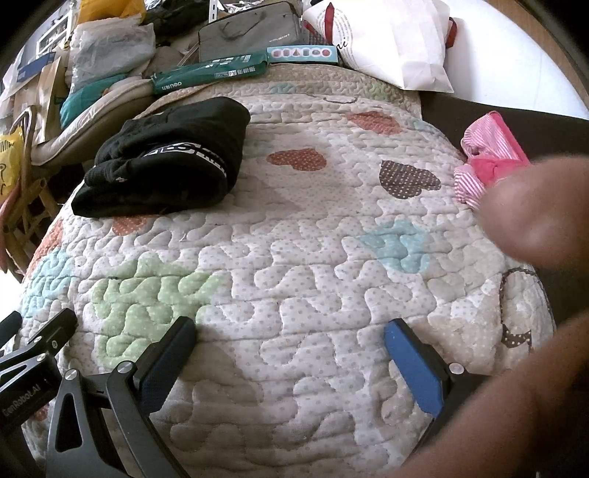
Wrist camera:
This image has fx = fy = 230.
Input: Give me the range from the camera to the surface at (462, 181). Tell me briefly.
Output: Maybe 7.4 inches.
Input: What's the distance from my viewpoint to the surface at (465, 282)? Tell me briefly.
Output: Depth: 4.9 inches.
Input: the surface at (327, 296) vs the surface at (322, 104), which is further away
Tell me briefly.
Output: That's the surface at (322, 104).
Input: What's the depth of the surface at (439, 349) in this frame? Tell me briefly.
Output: It's about 3.8 inches away.
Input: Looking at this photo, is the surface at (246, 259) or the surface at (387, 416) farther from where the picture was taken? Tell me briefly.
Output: The surface at (246, 259) is farther.
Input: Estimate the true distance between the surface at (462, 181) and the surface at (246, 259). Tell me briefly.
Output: Approximately 9.4 inches.
